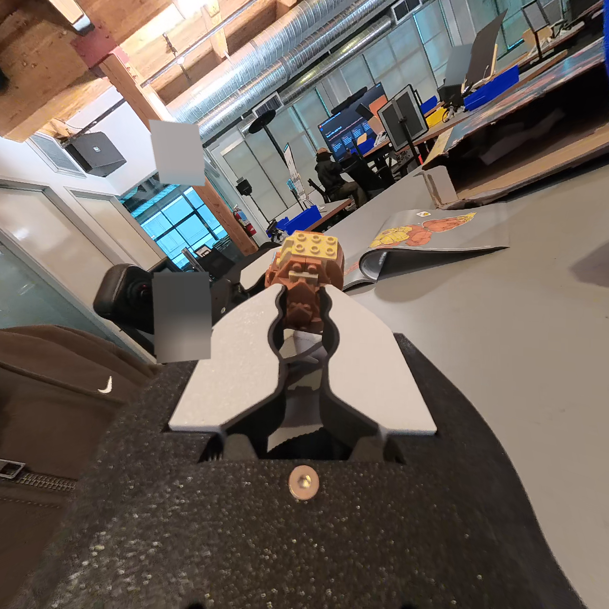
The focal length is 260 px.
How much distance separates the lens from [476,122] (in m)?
0.44

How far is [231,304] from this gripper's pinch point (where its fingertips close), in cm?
10.5

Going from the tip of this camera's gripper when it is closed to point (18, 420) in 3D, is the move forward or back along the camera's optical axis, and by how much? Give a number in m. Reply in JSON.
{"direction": "forward", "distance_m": 0.041}

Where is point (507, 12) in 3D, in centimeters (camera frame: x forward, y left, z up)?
(483.6, -385.1, 553.2)

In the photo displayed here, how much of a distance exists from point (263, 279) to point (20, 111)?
379.8 centimetres

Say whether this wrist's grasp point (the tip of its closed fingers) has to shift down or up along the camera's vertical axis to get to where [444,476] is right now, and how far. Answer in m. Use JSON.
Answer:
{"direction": "down", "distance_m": 0.046}

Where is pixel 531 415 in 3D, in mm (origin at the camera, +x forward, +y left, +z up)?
(134, -119, -58)

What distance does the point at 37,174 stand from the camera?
2545mm

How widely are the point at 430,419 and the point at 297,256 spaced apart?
0.312 ft

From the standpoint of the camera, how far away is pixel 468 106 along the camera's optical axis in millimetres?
2030

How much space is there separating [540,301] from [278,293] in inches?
7.67

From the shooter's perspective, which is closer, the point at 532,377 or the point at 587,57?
the point at 532,377

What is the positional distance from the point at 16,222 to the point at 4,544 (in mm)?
3005

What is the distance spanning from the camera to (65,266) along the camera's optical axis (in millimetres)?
2230

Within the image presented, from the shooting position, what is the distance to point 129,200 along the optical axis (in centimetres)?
446.2

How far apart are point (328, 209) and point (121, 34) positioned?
8.256ft

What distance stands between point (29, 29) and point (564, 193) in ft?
13.02

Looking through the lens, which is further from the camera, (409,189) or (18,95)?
(18,95)

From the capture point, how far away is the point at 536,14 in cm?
280.9

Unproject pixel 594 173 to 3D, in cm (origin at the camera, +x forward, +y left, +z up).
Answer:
(27.0, -30.7, 13.8)

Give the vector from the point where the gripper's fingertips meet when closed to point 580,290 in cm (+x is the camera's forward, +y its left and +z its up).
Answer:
(3.0, -18.8, 0.1)

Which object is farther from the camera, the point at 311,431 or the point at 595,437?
the point at 311,431

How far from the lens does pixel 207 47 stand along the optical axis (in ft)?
12.99

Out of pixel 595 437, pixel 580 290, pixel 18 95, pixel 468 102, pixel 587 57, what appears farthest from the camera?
pixel 18 95

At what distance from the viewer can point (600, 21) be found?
2.55m

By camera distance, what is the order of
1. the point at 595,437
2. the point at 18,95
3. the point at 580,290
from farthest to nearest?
1. the point at 18,95
2. the point at 580,290
3. the point at 595,437

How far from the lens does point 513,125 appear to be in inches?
18.48
